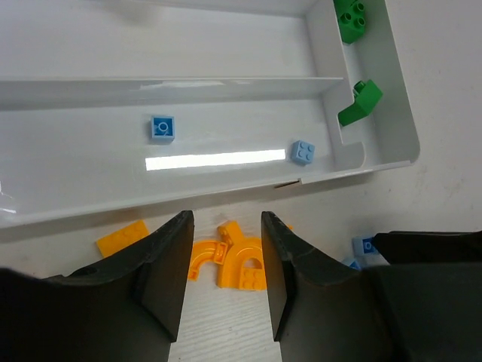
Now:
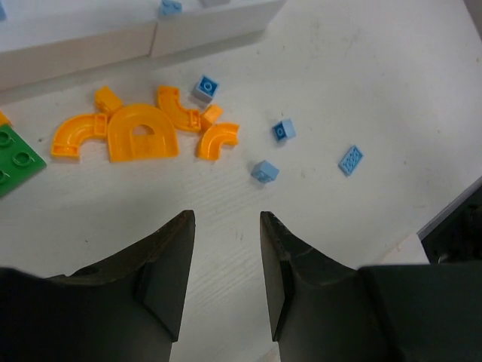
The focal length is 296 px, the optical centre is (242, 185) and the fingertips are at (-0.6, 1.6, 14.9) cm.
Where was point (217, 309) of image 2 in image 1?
out of view
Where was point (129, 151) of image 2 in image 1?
[237, 281]
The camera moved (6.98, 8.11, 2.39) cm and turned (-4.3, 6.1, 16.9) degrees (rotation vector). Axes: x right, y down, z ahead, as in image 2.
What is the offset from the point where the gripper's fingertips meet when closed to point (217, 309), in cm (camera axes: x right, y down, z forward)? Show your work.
Match in image 1: out of view, so can't triangulate
Depth by eye ~ 21.7 cm
Right of the camera = (x - centre x) * depth / focal length = (217 - 242) * 21.7 / 296 = -1.8 cm
Down from the camera = (y - centre y) * depth / focal length = (309 - 185) * 21.7 / 296 = 9.1 cm
From the fingertips = (right, down, depth) - fingertips = (-1.8, 9.1, 21.7) - (-0.6, 1.6, 14.9) = (-1.2, 7.5, 6.8) cm
Between the fingers? no
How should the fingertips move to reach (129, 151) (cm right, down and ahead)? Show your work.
Match in image 1: (237, 281)
Lens distortion: small
Corrected for the turn = (237, 281) rotated by (4.3, -6.1, -16.9) degrees = (231, 259)
Shift in y = 259 - 151 = 108 px
Pixels from centre = 259 - 185 = 74 px
Depth = (focal length * move down - pixels from centre * move ahead) / shift = (296 * 8.11 - 74 * 2.39) / 108 = (2400.56 - 176.86) / 108 = 2223.7 / 108 = 20.6 cm
Right of the camera ~ -8.0 cm
Down from the camera ~ -2.3 cm
From the fingertips = (right, down, depth) - fingertips = (-8.0, -2.3, 20.6) - (-0.6, 1.6, 14.9) = (-7.4, -3.9, 5.7) cm
Between the fingers? no
